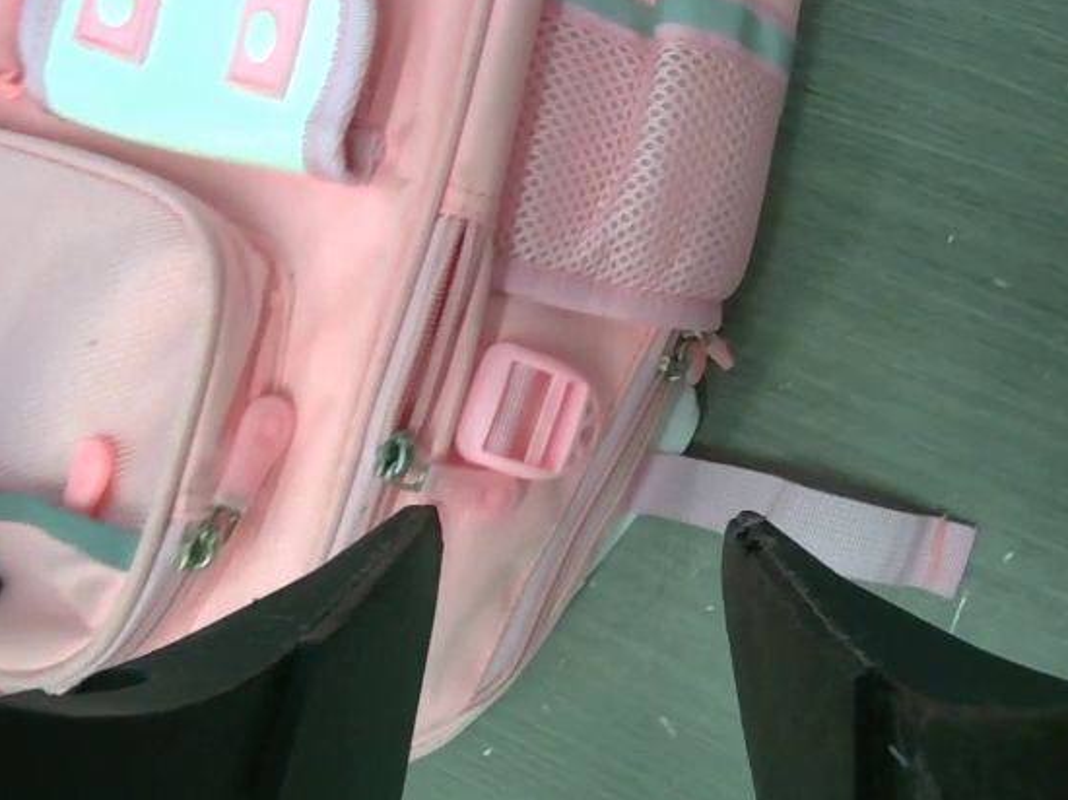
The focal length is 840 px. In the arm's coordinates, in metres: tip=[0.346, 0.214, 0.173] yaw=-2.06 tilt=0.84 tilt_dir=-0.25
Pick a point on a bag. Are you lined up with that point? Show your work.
Bag: pixel (272, 220)
Spot straight below the gripper: (689, 448)
Gap right in the image ≈ -0.097 m
Gap up in the image ≈ 0.067 m
Image right, in the arm's axes = (cos(yaw), sin(yaw)) = (cos(-2.06), sin(-2.06)) = (-0.470, -0.883)
Image up, in the arm's axes = (-sin(yaw), cos(yaw)) = (0.883, -0.470)
Move = gap right × image right + gap up × image up = -0.097 × (-0.470, -0.883) + 0.067 × (0.883, -0.470) = (0.105, 0.054) m
Goal = tip + move = (0.346, 0.214) + (0.105, 0.054) = (0.451, 0.268) m
Distance to move = √(0.105² + 0.054²) = 0.118 m
Lined up (within 0.02 m)? 0.118 ≥ 0.02, so no
